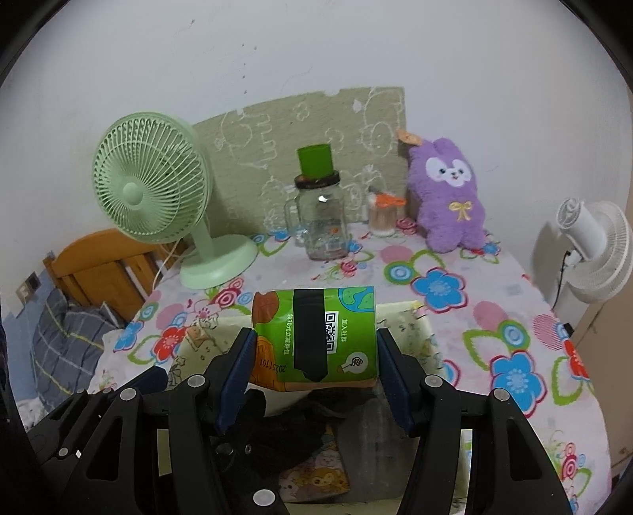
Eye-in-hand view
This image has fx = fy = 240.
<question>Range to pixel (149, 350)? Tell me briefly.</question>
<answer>Approximately 29.7 cm.</answer>
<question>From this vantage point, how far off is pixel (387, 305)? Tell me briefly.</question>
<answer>Looks like 17.5 cm.</answer>
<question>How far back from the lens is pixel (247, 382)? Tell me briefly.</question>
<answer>Somewhere near 9.5 cm.</answer>
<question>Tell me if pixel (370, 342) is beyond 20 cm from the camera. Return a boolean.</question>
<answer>false</answer>
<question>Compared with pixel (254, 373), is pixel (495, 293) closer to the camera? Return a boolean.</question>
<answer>false</answer>
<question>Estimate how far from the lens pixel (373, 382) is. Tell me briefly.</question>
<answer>Close to 10.2 cm.</answer>
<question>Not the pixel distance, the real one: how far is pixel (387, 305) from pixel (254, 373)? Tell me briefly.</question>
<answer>About 10.8 cm apart.</answer>
